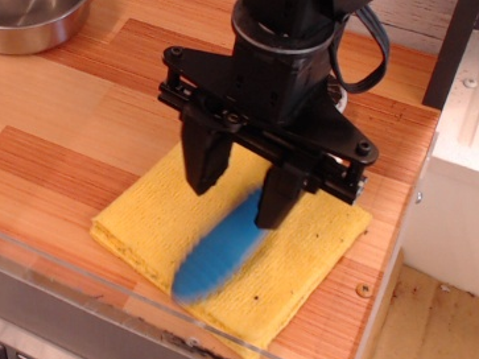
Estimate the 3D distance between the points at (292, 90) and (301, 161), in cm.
3.7
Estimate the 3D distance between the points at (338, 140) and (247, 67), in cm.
4.8
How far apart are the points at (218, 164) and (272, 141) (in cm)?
4.6
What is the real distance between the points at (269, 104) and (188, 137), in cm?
5.3
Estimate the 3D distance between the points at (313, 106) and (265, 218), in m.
0.059
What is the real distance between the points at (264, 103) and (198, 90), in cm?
4.1
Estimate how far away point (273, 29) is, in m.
0.305
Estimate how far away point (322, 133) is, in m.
0.331
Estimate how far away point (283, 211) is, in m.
0.356
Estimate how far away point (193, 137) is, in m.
0.366
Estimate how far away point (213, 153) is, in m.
0.377
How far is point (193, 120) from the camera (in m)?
0.360
